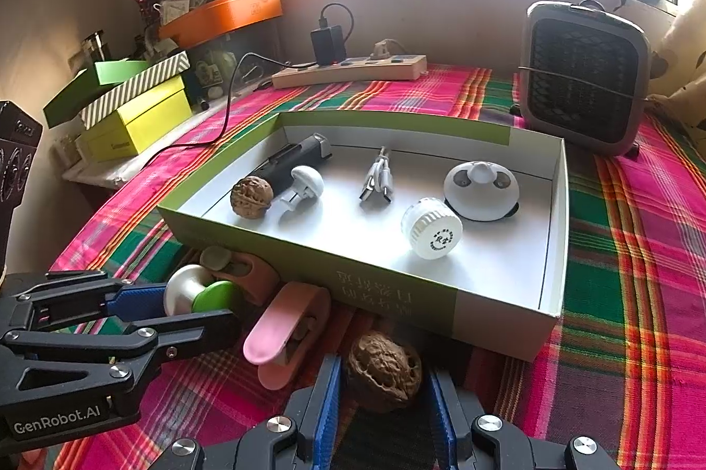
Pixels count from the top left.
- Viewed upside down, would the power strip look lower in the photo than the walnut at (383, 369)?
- Yes
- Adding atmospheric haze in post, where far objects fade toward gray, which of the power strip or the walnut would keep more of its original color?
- The walnut
